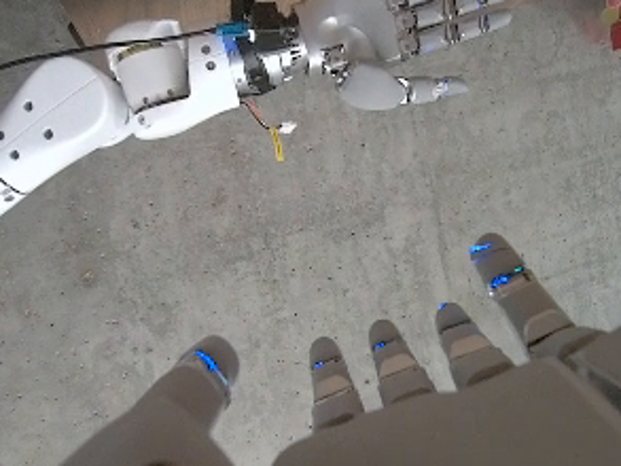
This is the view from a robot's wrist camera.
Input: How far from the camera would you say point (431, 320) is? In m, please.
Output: That's 0.953 m.
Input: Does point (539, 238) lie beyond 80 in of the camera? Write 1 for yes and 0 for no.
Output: 0
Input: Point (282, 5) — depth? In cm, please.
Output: About 63.7 cm from the camera.
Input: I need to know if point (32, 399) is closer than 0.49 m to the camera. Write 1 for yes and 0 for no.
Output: 0
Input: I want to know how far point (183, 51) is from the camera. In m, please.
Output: 0.446 m, roughly.
